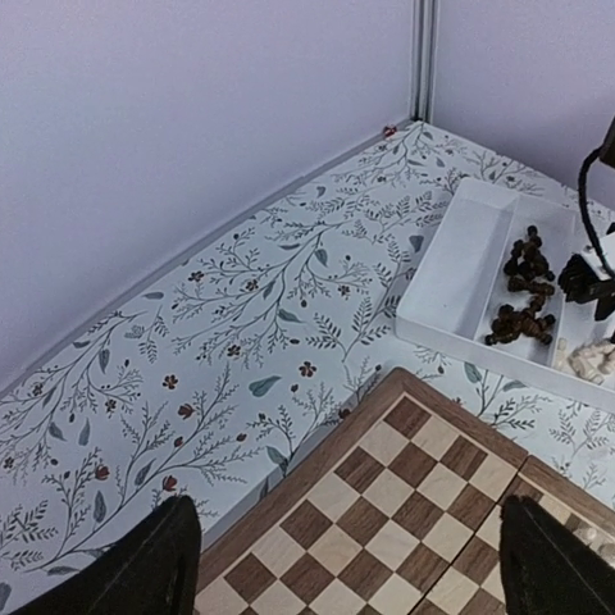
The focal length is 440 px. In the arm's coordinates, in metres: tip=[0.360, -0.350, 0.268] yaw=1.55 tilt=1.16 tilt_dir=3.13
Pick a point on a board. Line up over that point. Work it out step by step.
Board: at (381, 525)
Going straight down, the gripper lands at: (354, 586)
Offset right in the image: about 0.021 m
Offset up in the image: about 0.047 m
Image right, in the arm's axes = (cos(yaw), sin(yaw)) = (cos(1.55), sin(1.55)) = (0.021, 1.000)
Image up, in the arm's axes = (-sin(yaw), cos(yaw)) = (-1.000, 0.021)
Move = offset right * image right + offset up * image up = 0.021 * (0.021, 1.000) + 0.047 * (-1.000, 0.021) = (-0.047, 0.022) m
Goal = tip + move = (0.360, -0.350) + (-0.047, 0.022) = (0.313, -0.328) m
Distance to move = sqrt((-0.047)^2 + 0.022^2) = 0.052 m
Lined up before the move (within 0.02 m)? 0.052 >= 0.02, so no
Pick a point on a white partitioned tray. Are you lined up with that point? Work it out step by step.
White partitioned tray: at (458, 291)
Going straight down, the gripper lands at: (354, 586)
Offset right in the image: about 0.118 m
Offset up in the image: about 0.300 m
Image right, in the arm's axes = (cos(yaw), sin(yaw)) = (cos(1.55), sin(1.55)) = (0.021, 1.000)
Image up, in the arm's axes = (-sin(yaw), cos(yaw)) = (-1.000, 0.021)
Move = offset right * image right + offset up * image up = 0.118 * (0.021, 1.000) + 0.300 * (-1.000, 0.021) = (-0.298, 0.124) m
Goal = tip + move = (0.360, -0.350) + (-0.298, 0.124) = (0.062, -0.226) m
Distance to move = sqrt((-0.298)^2 + 0.124^2) = 0.323 m
Lined up (within 0.02 m)? 0.323 >= 0.02, so no
